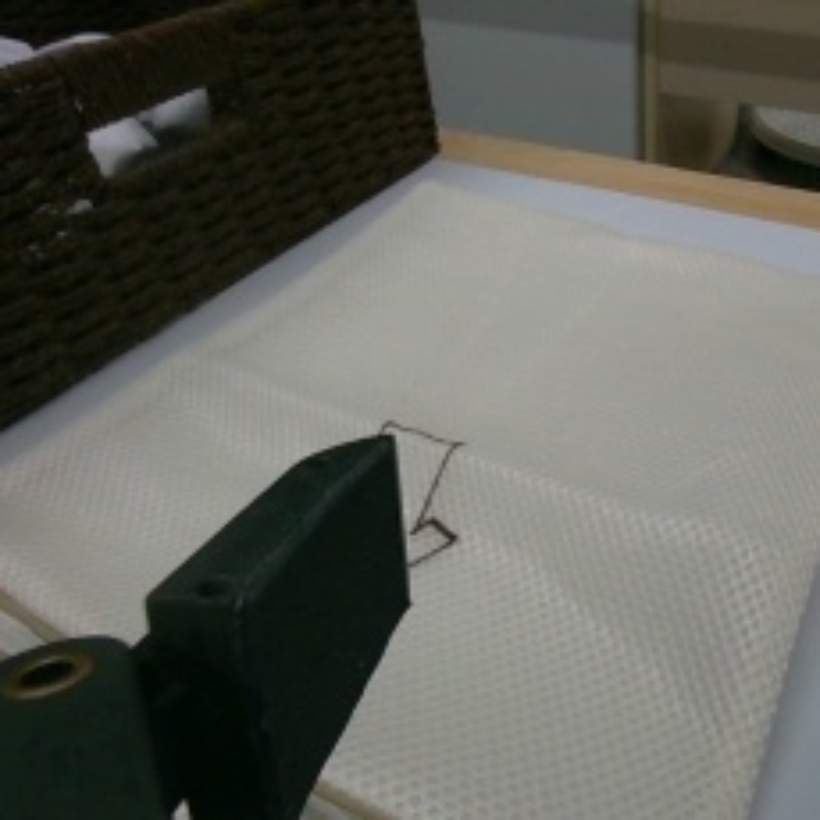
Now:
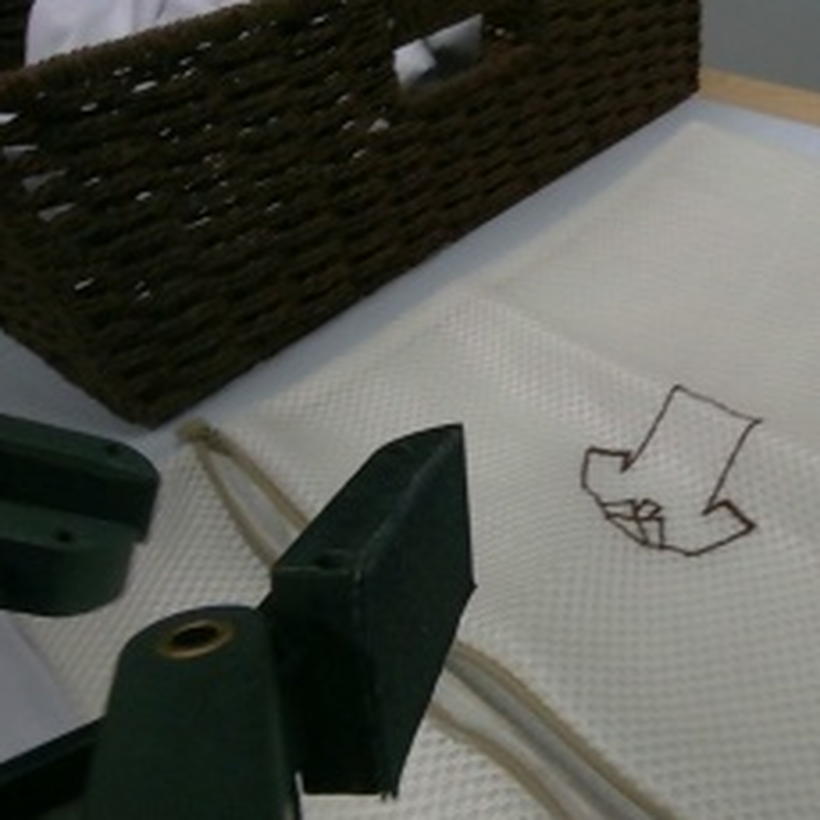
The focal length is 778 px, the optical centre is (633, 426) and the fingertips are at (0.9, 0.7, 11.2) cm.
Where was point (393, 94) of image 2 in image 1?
[93, 175]
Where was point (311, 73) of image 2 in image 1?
out of view
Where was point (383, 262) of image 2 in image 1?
[105, 337]
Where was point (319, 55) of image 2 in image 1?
out of view
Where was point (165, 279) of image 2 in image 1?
out of view
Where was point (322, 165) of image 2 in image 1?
[16, 249]
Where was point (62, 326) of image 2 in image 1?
out of view
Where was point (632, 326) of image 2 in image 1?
[354, 373]
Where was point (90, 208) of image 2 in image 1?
out of view
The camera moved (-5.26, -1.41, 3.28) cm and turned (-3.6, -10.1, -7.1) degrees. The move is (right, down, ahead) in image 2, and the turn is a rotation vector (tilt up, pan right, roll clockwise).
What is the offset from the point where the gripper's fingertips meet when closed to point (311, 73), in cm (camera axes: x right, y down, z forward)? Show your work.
In image 1: out of view, so can't triangulate
Depth ≈ 27.6 cm
Right of the camera ≈ -11.5 cm
Down from the camera ≈ -12.7 cm
From the fingertips = (right, down, depth) − fingertips = (-11.5, -12.7, 27.6) − (0.9, 0.7, 11.2) = (-12.4, -13.4, 16.4) cm
Would the fingertips close on that exact spot? no
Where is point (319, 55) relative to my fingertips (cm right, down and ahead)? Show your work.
In image 1: out of view, so can't triangulate
Depth ≈ 27.6 cm
Right of the camera ≈ -11.3 cm
Down from the camera ≈ -13.3 cm
From the fingertips = (right, down, depth) − fingertips = (-11.3, -13.3, 27.6) − (0.9, 0.7, 11.2) = (-12.2, -14.0, 16.4) cm
Would the fingertips close on that exact spot? no
